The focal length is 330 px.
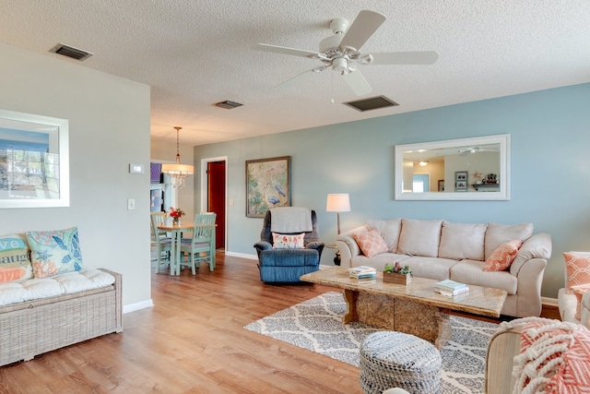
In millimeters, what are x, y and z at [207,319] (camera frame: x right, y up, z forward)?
(-862, -1213, 3225)

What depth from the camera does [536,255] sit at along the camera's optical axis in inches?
120

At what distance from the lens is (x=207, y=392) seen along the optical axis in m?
2.01

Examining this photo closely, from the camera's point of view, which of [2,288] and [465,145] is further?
[465,145]

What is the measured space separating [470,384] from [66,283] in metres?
3.05

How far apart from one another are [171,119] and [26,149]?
8.18 ft

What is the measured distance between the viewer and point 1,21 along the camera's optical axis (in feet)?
7.60

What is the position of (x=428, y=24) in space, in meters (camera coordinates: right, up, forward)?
(0.96, 1.24, 2.34)

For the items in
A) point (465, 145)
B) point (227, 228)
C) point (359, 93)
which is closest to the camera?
point (359, 93)

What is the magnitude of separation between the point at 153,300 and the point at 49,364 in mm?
1486

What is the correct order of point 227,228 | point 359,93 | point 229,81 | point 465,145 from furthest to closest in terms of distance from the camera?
1. point 227,228
2. point 465,145
3. point 229,81
4. point 359,93

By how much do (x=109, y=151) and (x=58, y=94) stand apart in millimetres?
646

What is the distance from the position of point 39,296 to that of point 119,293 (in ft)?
1.98

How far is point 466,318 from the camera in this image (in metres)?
3.25

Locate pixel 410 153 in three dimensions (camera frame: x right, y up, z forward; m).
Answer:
(1.67, 0.63, 4.71)

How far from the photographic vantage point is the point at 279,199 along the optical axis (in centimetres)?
621

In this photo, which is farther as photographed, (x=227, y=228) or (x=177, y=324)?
(x=227, y=228)

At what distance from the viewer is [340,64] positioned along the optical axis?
7.39ft

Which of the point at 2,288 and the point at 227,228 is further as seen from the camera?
the point at 227,228

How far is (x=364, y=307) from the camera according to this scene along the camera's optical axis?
10.2 ft

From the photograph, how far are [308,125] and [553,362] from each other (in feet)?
17.0

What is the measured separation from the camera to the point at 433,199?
453 cm

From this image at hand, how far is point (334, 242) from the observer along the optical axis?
5.50m
